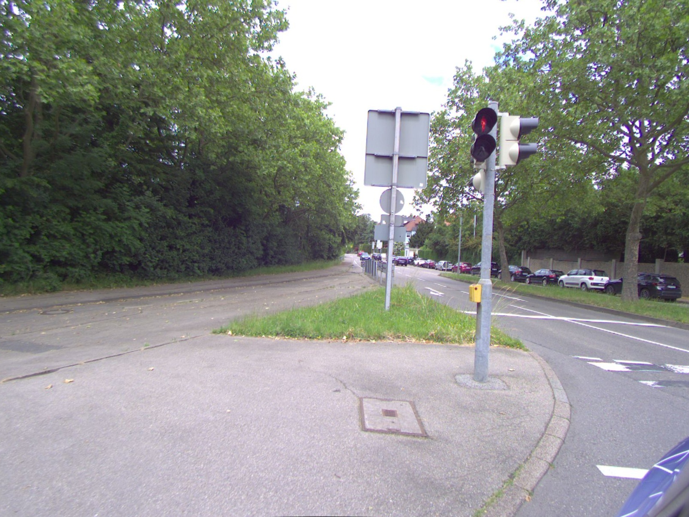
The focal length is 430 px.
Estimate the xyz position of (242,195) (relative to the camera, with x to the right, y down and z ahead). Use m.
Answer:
(-5.10, -3.01, 21.06)

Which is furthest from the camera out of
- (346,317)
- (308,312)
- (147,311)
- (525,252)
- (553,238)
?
(525,252)

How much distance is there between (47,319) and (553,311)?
44.8 ft

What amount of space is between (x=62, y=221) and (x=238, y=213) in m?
9.53

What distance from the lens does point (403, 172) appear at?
1020cm

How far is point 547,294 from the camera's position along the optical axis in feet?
65.1

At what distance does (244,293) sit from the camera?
628 inches

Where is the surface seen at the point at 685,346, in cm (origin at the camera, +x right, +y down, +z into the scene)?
(640, 159, 838)

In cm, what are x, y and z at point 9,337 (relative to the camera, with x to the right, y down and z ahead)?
(-617, 140, 761)

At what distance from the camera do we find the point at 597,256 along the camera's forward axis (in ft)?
120

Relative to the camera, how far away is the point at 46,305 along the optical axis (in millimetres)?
11284

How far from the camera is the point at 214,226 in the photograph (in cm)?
2085

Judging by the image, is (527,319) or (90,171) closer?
(527,319)

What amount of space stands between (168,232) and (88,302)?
607 cm

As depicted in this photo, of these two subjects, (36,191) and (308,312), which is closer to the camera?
(308,312)

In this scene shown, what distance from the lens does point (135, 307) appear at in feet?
37.6

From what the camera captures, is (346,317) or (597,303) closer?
(346,317)

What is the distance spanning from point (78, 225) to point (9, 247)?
2426 mm

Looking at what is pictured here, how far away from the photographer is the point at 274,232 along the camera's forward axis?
30.9 m

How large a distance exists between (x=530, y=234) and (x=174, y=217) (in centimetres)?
3839

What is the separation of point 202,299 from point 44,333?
560cm

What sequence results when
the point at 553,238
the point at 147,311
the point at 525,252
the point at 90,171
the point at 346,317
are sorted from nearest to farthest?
the point at 346,317, the point at 147,311, the point at 90,171, the point at 553,238, the point at 525,252

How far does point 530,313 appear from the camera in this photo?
1272 centimetres
